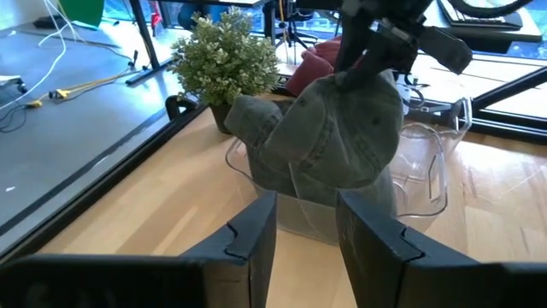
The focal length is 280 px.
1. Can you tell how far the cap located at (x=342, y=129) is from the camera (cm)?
30.0
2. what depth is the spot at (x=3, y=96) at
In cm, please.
281.4
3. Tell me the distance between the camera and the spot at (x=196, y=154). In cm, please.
52.4
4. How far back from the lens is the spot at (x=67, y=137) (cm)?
226.4
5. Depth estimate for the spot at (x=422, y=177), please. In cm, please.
45.7
